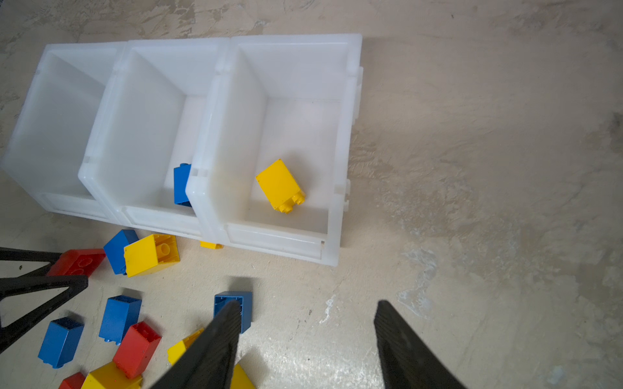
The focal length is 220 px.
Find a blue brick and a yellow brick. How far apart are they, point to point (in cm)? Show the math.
Blue brick: at (180, 172), depth ≈ 24.0 cm
Yellow brick: at (150, 254), depth ≈ 23.3 cm
Offset in the image plane ≈ 8.7 cm
Depth offset = 24.0 − 23.3 = 0.7 cm
Total distance = √(offset in the image plane² + depth offset²) = √(8.7² + 0.7²) = 8.7 cm
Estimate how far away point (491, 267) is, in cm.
19.9
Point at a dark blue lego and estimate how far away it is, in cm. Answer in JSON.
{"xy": [61, 339], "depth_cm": 25.3}
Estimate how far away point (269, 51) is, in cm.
19.9
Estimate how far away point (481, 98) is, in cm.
22.9
